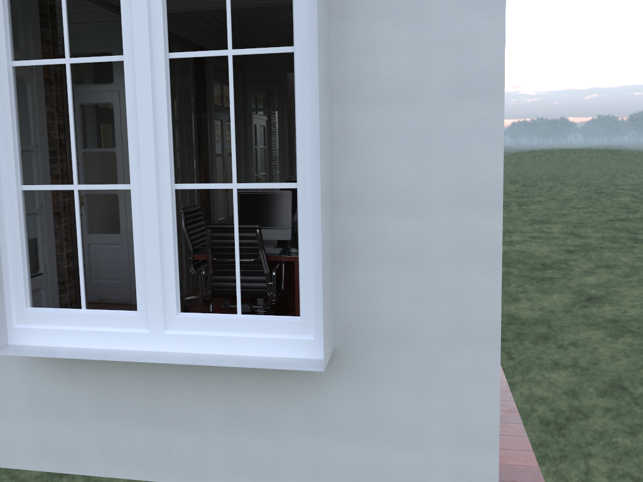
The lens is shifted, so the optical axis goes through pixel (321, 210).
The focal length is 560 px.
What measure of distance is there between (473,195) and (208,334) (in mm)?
1259

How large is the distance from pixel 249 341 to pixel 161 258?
0.52 meters

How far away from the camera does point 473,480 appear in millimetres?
2387

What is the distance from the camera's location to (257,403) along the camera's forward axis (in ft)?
8.28

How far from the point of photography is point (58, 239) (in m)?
4.05

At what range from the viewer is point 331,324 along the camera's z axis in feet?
7.77

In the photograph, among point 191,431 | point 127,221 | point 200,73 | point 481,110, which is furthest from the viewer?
point 200,73

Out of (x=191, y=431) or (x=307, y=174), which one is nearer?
(x=307, y=174)

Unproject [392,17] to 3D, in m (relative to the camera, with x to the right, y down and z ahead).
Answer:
(0.29, -0.78, 2.24)

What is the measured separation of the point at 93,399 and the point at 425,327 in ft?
5.32

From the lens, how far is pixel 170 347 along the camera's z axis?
242cm

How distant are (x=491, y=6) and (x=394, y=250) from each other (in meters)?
1.04

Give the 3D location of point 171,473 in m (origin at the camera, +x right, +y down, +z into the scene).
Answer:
(-0.71, 1.25, 2.64)

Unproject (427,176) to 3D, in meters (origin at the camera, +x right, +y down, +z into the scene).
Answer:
(0.43, -0.14, 2.28)

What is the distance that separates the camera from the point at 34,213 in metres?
3.85

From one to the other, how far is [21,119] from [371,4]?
267cm

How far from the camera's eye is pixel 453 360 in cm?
235

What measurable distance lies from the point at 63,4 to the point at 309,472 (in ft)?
7.63

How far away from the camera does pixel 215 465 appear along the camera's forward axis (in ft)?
8.51

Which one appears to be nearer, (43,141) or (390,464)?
(390,464)

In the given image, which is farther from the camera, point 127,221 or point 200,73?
point 200,73

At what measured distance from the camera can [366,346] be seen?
2407 millimetres

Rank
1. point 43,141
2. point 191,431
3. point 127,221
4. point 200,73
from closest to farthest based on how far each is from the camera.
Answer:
1. point 191,431
2. point 43,141
3. point 127,221
4. point 200,73
